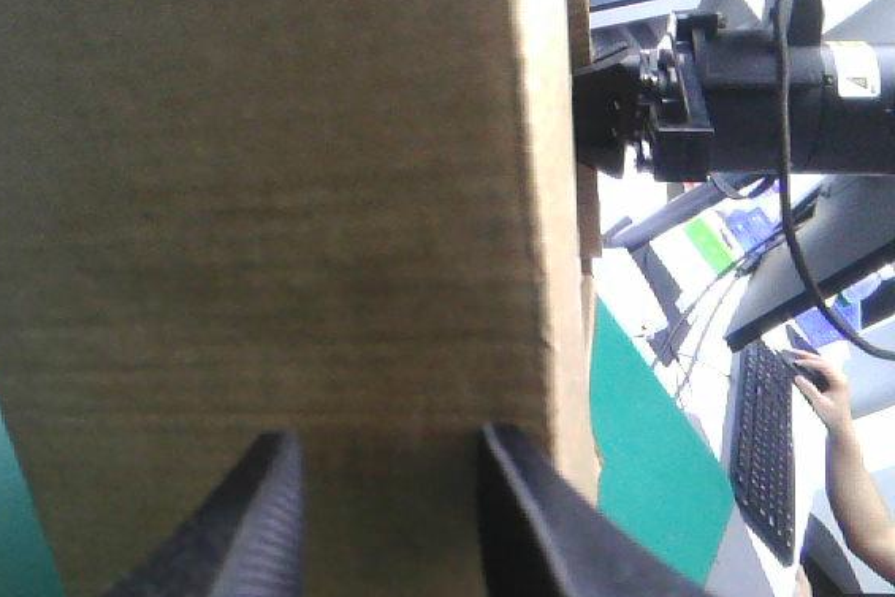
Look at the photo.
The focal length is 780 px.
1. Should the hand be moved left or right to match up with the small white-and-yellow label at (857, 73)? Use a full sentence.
For alignment with the small white-and-yellow label at (857, 73), the direction of travel is right.
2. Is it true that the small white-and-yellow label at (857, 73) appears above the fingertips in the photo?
Yes.
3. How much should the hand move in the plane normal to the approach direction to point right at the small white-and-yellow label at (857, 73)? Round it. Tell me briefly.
Shift 21 cm to the right and 3 cm up.
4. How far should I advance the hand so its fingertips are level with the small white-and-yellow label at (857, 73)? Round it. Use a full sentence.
The axial distance from the jaws to the small white-and-yellow label at (857, 73) is 25 cm.
